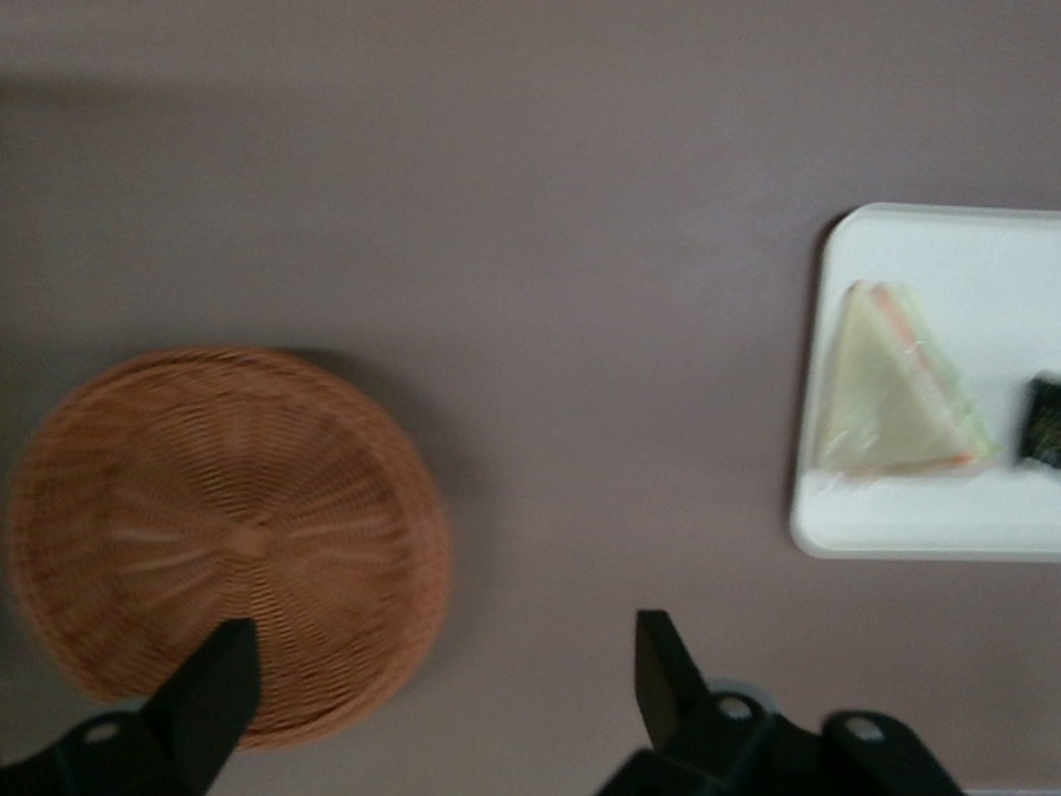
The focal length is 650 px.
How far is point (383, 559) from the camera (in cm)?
48.2
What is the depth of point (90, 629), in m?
0.456
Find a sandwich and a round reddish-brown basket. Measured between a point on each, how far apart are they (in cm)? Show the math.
Sandwich: at (897, 410), depth ~ 49.5 cm
Round reddish-brown basket: at (204, 488), depth ~ 46.6 cm
Gap across the image ~ 52.4 cm
Depth gap = 49.5 - 46.6 = 2.9 cm
Distance = sqrt(gap across the image**2 + depth gap**2) = sqrt(52.4**2 + 2.9**2) = 52.5 cm
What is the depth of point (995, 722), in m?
0.552
